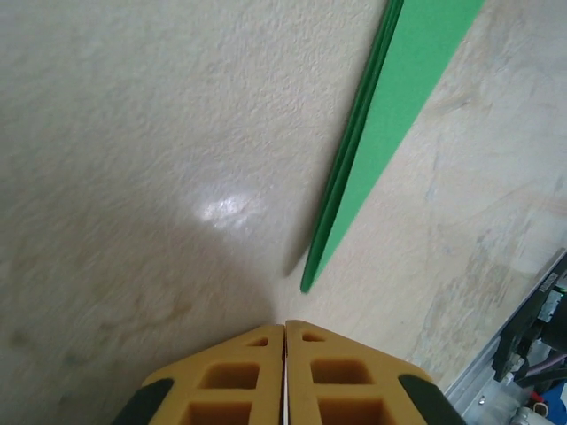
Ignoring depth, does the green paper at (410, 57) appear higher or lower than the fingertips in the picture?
The green paper at (410, 57) is higher in the picture.
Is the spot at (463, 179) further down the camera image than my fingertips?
No.
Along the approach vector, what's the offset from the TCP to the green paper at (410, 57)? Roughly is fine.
I'd say 3 centimetres.
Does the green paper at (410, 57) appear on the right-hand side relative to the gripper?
yes
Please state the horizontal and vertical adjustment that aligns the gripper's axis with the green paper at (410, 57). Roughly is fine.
Move 4 centimetres right and 7 centimetres up.
